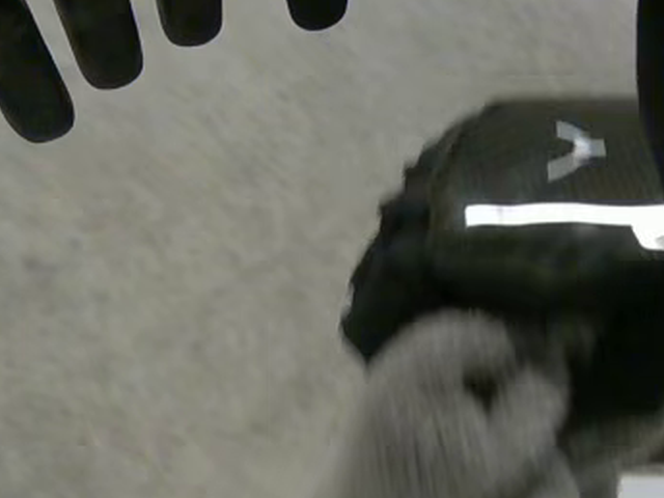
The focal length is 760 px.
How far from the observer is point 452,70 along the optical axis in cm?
116.3

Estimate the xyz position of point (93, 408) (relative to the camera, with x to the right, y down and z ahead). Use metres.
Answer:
(-0.214, 0.144, 0.673)

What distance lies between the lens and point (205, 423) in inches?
28.95

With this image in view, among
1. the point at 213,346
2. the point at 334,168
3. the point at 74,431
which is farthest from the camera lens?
the point at 334,168

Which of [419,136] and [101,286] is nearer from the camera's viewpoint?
[101,286]

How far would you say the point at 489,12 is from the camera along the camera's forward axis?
4.170 ft

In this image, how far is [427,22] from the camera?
1.157 m

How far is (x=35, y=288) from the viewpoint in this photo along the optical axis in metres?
0.673

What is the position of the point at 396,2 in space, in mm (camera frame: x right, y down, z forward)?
(94, -357, 1125)

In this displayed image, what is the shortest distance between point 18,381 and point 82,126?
259mm

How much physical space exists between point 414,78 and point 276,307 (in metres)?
0.443

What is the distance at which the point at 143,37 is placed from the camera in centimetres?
82.7

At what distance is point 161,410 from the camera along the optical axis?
0.711 meters

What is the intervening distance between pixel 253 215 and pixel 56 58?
10.03 inches

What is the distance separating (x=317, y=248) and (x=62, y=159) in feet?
0.993

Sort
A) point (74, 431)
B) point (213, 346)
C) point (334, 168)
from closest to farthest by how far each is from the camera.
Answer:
point (74, 431), point (213, 346), point (334, 168)

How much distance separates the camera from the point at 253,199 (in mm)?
857

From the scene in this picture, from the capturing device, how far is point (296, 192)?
0.899m

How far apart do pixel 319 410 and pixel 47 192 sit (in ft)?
1.180

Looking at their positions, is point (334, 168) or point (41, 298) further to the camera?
point (334, 168)

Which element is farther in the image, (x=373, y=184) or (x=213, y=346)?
(x=373, y=184)

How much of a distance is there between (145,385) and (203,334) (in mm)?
83

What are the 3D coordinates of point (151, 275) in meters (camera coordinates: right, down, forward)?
(-0.178, 0.026, 0.749)
